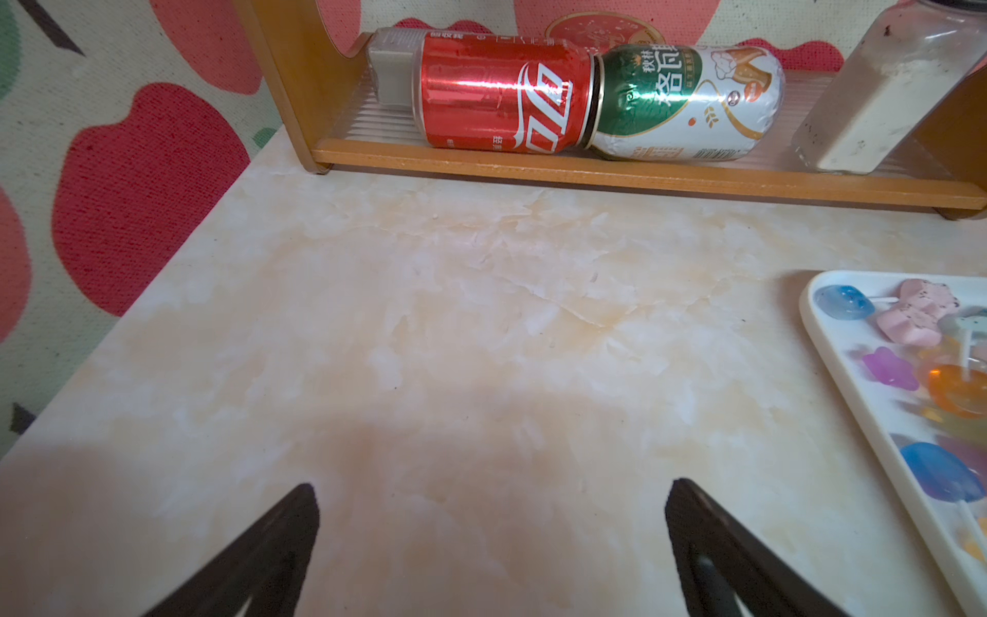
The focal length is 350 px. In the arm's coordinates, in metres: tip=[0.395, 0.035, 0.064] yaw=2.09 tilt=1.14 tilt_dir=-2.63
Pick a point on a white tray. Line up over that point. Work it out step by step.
White tray: pixel (885, 407)
Spot straight below the gripper: (484, 528)
Gap right in the picture ≈ 0.195 m
Gap up in the picture ≈ 0.047 m
Picture right, in the arm's axes = (cos(yaw), sin(yaw)) = (cos(2.09), sin(2.09)) = (-0.496, 0.868)
Picture up, in the arm's axes = (-sin(yaw), cos(yaw)) = (-0.868, -0.496)
Move = gap right × picture right + gap up × picture up = 0.195 × (-0.496, 0.868) + 0.047 × (-0.868, -0.496) = (-0.138, 0.146) m
Goal = tip + move = (0.395, 0.035) + (-0.138, 0.146) = (0.257, 0.181) m
Distance to move = √((-0.138)² + 0.146²) = 0.201 m
Lined up already (within 0.02 m)? 0.201 ≥ 0.02, so no
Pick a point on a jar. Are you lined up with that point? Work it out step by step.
Jar: pixel (892, 106)
Spot straight below the gripper: (484, 528)
Gap right in the picture ≈ 0.248 m
Gap up in the picture ≈ 0.198 m
Picture right, in the arm's axes = (cos(yaw), sin(yaw)) = (cos(2.09), sin(2.09)) = (-0.496, 0.868)
Picture up, in the arm's axes = (-sin(yaw), cos(yaw)) = (-0.868, -0.496)
Move = gap right × picture right + gap up × picture up = 0.248 × (-0.496, 0.868) + 0.198 × (-0.868, -0.496) = (-0.295, 0.117) m
Goal = tip + move = (0.395, 0.035) + (-0.295, 0.117) = (0.100, 0.152) m
Distance to move = √((-0.295)² + 0.117²) = 0.317 m
Lined up (within 0.02 m)? 0.317 ≥ 0.02, so no
